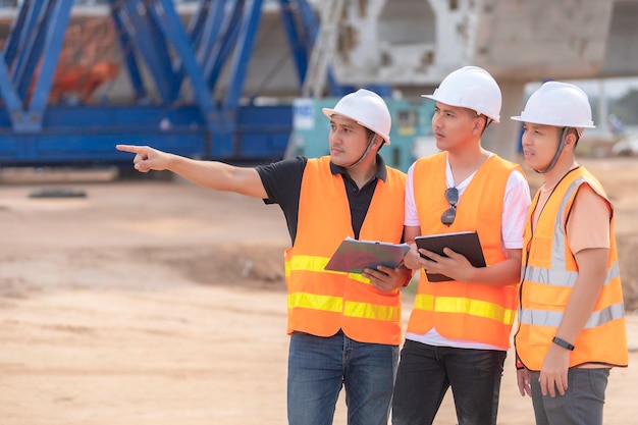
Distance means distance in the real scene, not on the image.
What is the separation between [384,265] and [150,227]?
21102 millimetres

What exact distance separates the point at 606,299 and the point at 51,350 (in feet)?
30.9

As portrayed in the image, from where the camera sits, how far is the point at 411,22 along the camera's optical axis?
3632cm

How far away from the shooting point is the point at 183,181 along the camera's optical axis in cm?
4401

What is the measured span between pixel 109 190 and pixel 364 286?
3233cm

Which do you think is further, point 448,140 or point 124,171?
point 124,171

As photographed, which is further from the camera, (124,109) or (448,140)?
(124,109)

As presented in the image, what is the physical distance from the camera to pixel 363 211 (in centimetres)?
808

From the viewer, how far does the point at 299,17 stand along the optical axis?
46017 millimetres

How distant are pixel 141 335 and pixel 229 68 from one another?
131ft

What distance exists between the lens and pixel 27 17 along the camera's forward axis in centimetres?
4401

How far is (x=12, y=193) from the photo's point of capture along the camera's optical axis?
38304 millimetres

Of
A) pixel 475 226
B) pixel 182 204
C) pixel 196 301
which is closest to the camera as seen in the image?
pixel 475 226

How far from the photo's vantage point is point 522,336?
722 cm

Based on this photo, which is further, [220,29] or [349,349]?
[220,29]

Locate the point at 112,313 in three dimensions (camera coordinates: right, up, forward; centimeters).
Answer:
(-195, -95, 1893)

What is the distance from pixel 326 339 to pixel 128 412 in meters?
4.94

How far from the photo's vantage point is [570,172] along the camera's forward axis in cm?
716

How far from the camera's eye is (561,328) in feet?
22.4

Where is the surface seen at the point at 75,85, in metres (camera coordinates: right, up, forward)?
(-5.84, 3.06, 48.06)

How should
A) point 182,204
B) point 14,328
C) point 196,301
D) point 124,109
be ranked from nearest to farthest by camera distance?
point 14,328, point 196,301, point 182,204, point 124,109

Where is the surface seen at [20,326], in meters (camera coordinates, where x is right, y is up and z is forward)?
(-2.58, -0.99, 17.30)

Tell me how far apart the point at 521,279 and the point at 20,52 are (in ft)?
120
